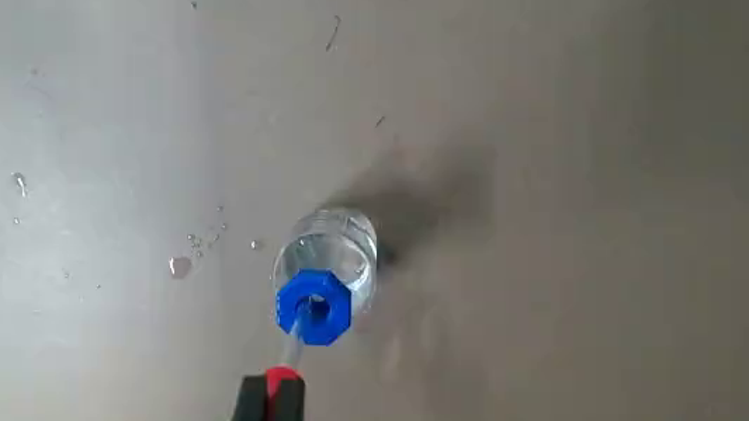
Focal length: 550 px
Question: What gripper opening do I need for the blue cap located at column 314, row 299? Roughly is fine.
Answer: 3 cm.

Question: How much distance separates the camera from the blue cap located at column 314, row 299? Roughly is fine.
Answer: 25 cm.

